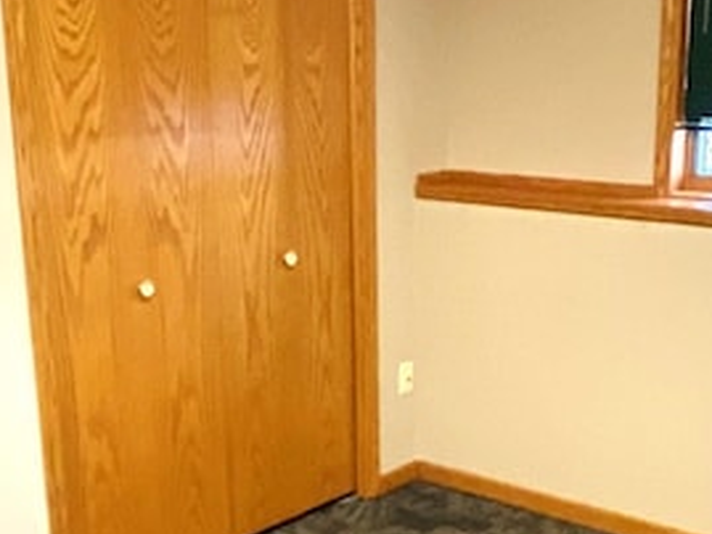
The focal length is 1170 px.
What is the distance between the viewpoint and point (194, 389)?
129 inches

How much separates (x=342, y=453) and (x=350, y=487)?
0.44 feet

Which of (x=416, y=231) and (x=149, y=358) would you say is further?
(x=416, y=231)

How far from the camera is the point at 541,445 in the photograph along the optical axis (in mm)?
3636

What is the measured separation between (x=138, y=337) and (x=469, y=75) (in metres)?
1.40

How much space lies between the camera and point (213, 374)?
3.32 metres

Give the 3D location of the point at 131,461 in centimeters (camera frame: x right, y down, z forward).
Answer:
(-60, 52, 311)

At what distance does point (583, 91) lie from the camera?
3.51 meters

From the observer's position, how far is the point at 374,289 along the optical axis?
3721 millimetres

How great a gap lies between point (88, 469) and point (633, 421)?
1.56 meters

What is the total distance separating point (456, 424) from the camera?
3.85m

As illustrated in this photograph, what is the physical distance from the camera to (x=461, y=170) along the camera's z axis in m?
3.85

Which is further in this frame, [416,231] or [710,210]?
[416,231]

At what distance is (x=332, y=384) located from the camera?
3693mm

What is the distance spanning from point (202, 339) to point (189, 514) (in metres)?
0.49

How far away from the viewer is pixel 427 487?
390 centimetres

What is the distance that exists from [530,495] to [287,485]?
0.77 metres

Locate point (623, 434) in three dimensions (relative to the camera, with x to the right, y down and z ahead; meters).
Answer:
(0.79, 0.50, 3.44)

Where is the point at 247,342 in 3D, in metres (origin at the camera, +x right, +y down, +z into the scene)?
(-0.31, 0.22, 3.41)

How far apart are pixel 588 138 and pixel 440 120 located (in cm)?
53
